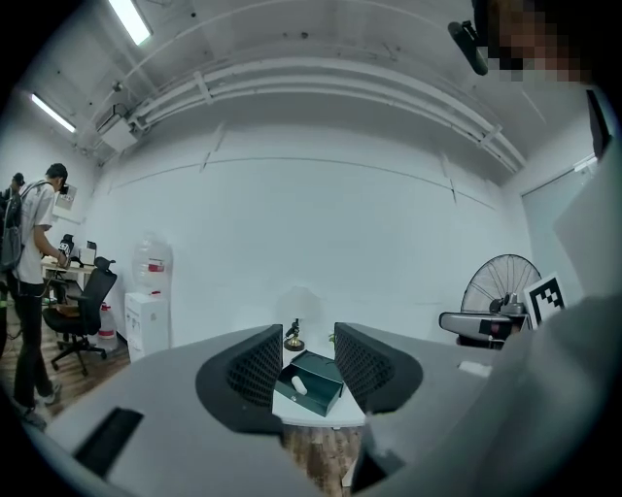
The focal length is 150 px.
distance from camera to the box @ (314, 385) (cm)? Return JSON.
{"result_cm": 48.2}

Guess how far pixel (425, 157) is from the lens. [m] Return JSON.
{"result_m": 1.259}

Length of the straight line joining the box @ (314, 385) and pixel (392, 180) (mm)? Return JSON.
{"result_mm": 1561}

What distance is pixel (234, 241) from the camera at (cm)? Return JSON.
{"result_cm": 104.3}

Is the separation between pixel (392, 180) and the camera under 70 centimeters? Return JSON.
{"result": false}

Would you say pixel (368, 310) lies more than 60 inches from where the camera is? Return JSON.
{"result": false}

